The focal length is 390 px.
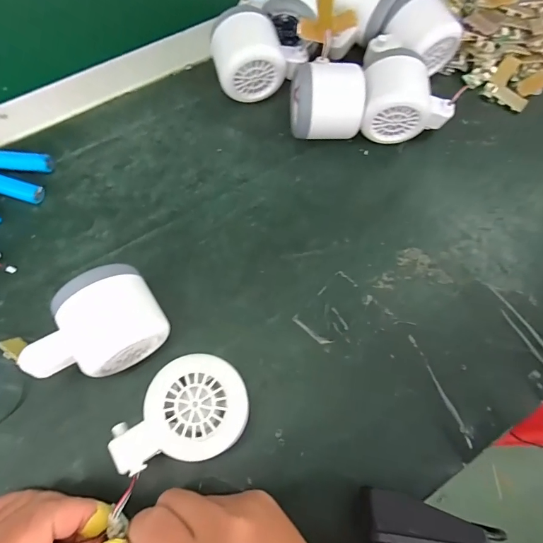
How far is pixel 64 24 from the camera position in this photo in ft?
2.134

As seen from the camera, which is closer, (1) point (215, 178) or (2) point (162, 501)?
(2) point (162, 501)

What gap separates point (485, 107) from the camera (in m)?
0.378

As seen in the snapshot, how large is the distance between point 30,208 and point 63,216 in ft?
0.088

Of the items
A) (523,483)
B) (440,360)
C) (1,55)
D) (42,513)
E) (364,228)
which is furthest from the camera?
(523,483)

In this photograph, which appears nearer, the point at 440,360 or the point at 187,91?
the point at 440,360

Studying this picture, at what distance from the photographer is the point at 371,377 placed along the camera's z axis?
0.925 ft

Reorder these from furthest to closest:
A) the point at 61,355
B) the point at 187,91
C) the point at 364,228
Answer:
the point at 187,91, the point at 364,228, the point at 61,355

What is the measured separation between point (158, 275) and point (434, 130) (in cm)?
27.8

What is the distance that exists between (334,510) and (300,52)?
36.5 cm

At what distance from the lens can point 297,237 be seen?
0.323 metres

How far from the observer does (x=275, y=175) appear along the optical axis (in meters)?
0.343

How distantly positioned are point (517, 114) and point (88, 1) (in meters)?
0.670

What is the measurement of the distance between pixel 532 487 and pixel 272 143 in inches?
39.02

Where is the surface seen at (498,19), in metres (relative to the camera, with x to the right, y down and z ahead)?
(0.223, -0.248, 0.387)

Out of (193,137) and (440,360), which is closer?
(440,360)

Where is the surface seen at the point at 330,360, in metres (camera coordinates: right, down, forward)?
(0.043, 0.065, 0.287)

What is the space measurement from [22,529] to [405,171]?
357 millimetres

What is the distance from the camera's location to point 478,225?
32.8cm

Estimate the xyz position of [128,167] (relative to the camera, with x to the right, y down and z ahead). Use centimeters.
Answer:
(-12.3, -8.9, 33.7)

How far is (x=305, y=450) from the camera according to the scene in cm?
26.3

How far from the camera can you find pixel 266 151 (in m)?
0.350

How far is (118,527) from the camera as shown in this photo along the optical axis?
21.2cm
